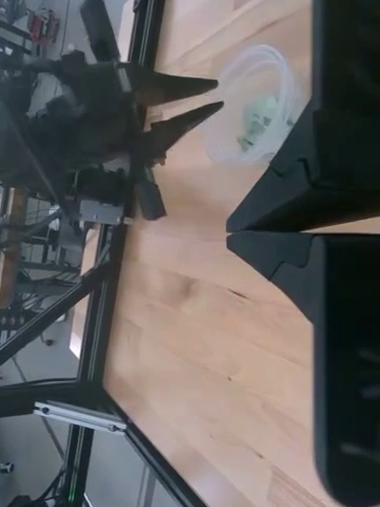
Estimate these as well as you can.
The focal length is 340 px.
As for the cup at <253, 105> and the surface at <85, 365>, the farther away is the surface at <85, 365>.
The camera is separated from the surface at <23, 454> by 347 cm.
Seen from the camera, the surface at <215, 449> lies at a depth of 36 cm.
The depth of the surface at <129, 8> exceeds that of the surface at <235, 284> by 33 cm.
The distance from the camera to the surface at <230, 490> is 33 cm.
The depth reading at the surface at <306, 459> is 27 cm.
